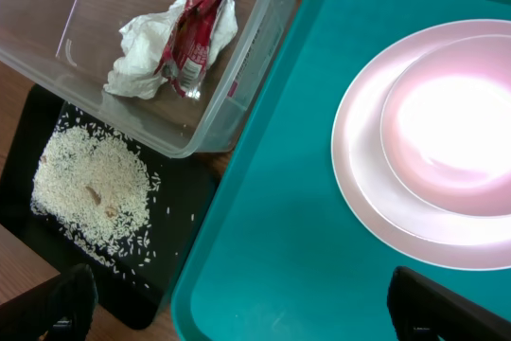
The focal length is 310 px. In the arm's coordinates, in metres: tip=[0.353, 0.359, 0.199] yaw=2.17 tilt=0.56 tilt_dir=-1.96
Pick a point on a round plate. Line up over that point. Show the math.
Round plate: at (449, 240)
Spot straight below the gripper: (313, 213)
Error right in the picture: about 0.106 m
Error up in the picture: about -0.015 m
Picture right, in the arm's axes = (cos(yaw), sin(yaw)) = (cos(2.17), sin(2.17)) = (-0.564, 0.826)
Picture up, in the arm's axes = (-sin(yaw), cos(yaw)) = (-0.826, -0.564)
Move = error right * picture right + error up * picture up = 0.106 * (-0.564, 0.826) + (-0.015) * (-0.826, -0.564) = (-0.047, 0.096) m
New position = tip + move = (0.353, 0.359) + (-0.047, 0.096) = (0.306, 0.455) m
Length of the move = sqrt((-0.047)^2 + 0.096^2) = 0.107 m
Lined up already (within 0.02 m)? 0.107 >= 0.02, so no
